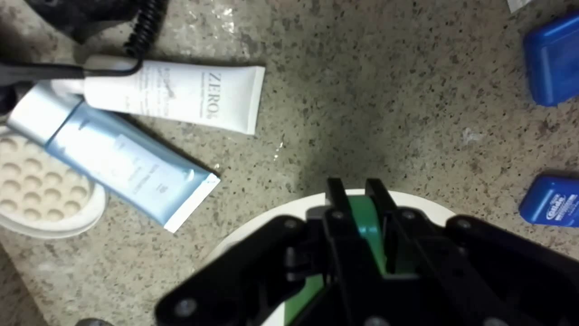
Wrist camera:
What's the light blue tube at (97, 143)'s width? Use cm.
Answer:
Approximately 4.4 centimeters.
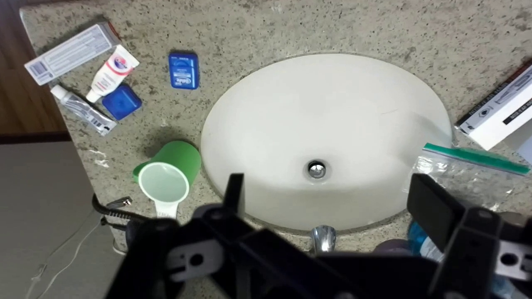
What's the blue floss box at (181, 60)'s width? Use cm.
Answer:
Approximately 4.3 centimeters.
